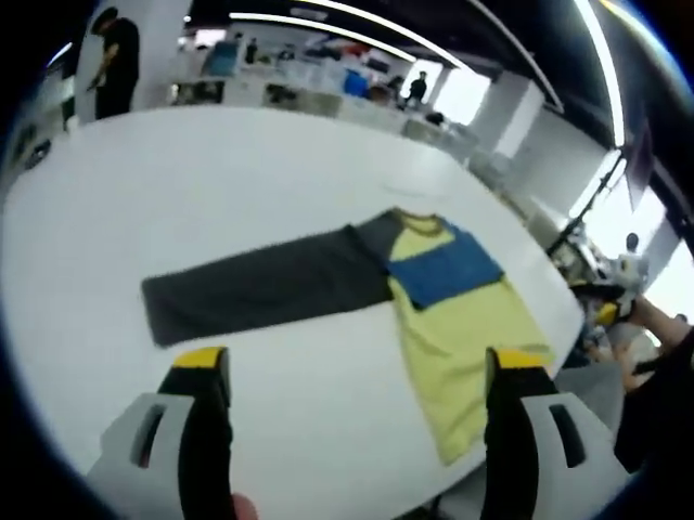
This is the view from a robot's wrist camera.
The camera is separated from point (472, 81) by 11.9 feet.
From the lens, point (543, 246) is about 6.0 feet away.
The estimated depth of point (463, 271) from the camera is 1.4 feet.
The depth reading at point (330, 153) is 2.0 feet.
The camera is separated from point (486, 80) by 10.9 feet.
